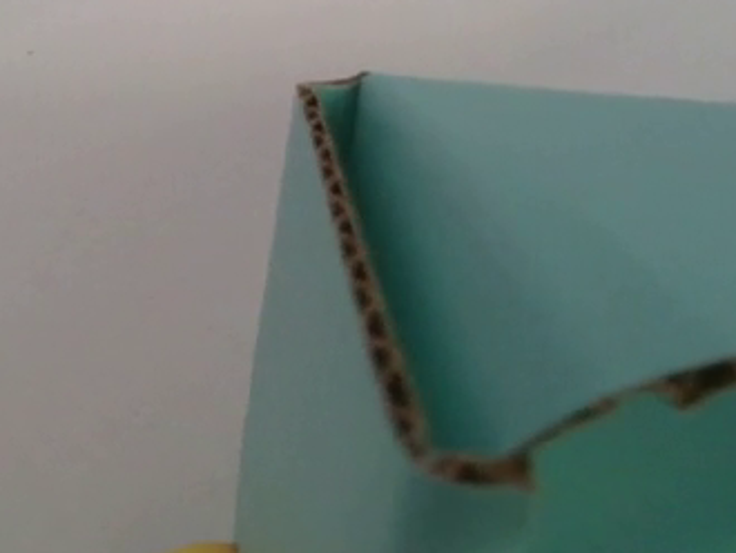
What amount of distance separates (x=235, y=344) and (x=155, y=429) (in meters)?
0.019

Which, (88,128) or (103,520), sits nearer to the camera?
(103,520)

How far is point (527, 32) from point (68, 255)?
4.43 inches

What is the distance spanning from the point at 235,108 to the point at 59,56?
0.110 feet

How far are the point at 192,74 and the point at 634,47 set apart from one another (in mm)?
103

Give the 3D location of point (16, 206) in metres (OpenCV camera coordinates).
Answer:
(-0.058, -0.012, 0.140)

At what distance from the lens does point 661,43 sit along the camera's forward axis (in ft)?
0.681

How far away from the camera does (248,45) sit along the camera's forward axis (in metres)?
0.169

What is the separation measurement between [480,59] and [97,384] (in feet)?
0.348

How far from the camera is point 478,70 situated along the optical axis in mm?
185

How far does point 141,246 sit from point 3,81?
40 millimetres

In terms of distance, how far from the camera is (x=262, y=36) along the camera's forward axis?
171 millimetres

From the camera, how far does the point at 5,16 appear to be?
0.503 ft

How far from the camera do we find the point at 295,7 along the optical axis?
176 millimetres

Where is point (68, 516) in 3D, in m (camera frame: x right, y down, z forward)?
(-0.043, 0.035, 0.124)

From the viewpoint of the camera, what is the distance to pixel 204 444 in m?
0.134

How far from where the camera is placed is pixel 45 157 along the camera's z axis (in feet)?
0.475

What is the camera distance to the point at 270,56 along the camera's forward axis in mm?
169

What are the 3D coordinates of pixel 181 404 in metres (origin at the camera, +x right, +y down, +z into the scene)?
(-0.029, 0.020, 0.136)
